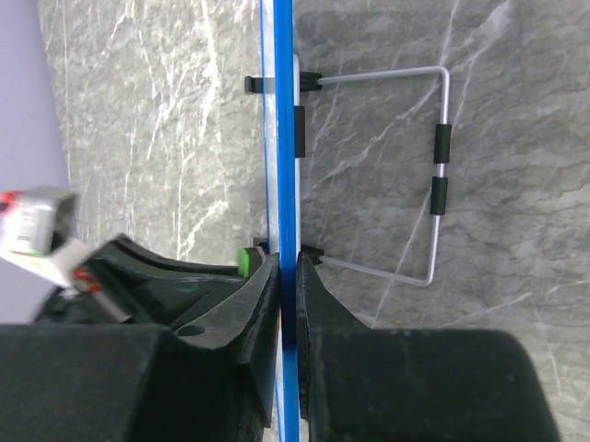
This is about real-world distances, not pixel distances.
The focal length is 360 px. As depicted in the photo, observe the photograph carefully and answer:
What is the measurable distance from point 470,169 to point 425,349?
0.761 feet

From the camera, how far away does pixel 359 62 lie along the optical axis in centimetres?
27.3

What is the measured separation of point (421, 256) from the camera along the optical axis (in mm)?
270

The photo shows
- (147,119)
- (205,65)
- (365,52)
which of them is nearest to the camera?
(365,52)

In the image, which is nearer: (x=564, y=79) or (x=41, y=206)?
(x=564, y=79)

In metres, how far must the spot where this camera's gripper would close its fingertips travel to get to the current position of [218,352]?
0.107

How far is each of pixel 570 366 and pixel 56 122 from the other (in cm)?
84.2

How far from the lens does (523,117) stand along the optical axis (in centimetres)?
21.4

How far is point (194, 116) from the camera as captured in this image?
1.342ft

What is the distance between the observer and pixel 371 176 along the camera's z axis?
0.284 m

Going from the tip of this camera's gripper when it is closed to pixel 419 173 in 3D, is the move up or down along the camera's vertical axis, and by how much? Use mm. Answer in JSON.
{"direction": "up", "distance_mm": 51}

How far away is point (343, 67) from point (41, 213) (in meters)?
0.240

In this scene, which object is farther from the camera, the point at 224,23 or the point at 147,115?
the point at 147,115

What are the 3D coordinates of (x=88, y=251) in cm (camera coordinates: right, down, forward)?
(-15.9, 2.4, 26.8)

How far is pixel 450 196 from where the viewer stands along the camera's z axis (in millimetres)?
249

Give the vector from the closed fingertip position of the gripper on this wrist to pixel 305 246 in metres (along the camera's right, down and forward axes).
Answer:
(0.008, 0.007, 0.191)

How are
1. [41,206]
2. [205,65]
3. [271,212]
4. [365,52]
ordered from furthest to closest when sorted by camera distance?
1. [205,65]
2. [271,212]
3. [365,52]
4. [41,206]

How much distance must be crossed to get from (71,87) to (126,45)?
0.684ft

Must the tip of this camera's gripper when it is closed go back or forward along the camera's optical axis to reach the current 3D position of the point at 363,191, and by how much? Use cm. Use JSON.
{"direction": "forward", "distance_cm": 14.1}

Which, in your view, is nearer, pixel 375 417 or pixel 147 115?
pixel 375 417

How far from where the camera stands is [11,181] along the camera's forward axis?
0.647m

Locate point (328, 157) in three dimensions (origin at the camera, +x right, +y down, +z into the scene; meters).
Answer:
(0.022, -0.052, 0.306)

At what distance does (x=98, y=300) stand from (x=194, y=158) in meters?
0.212

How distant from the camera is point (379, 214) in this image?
11.26 inches

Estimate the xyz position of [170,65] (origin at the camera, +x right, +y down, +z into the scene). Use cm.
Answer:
(-15.5, -18.0, 42.2)

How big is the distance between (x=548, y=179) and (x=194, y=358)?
237 millimetres

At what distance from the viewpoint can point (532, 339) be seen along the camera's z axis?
23.3 cm
